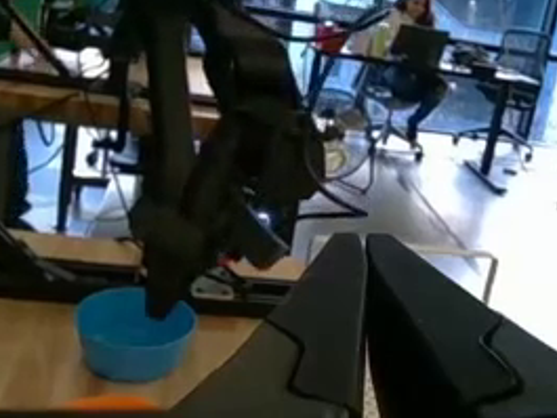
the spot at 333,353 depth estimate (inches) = 2.8
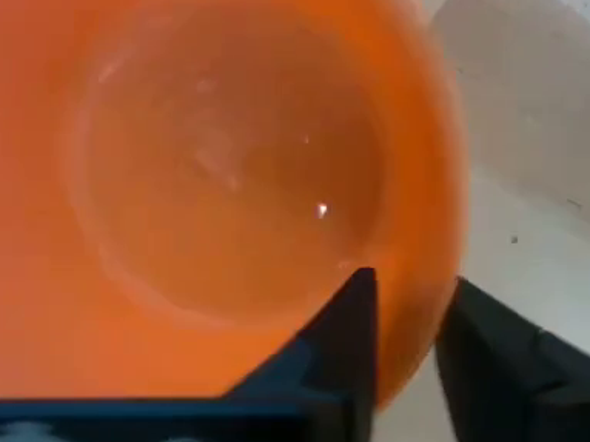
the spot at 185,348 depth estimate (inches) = 5.4
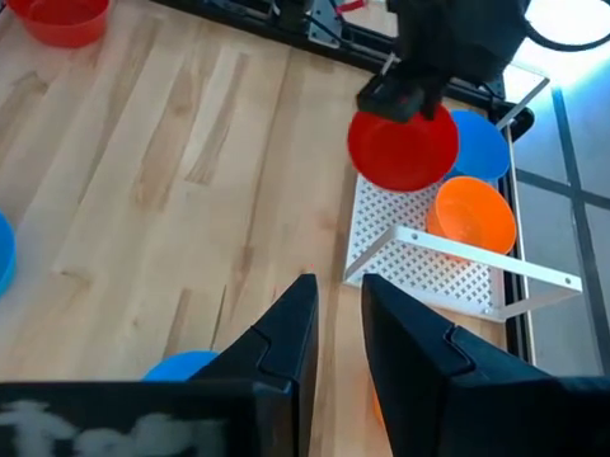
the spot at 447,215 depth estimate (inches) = 22.6
